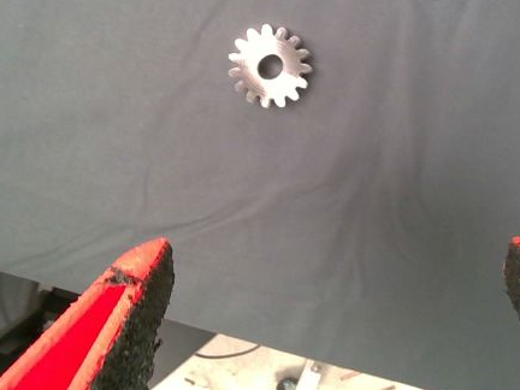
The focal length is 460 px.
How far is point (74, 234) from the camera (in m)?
0.332
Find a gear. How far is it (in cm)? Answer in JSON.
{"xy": [265, 45], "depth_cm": 28.4}
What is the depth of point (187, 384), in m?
1.470
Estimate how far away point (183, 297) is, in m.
0.347
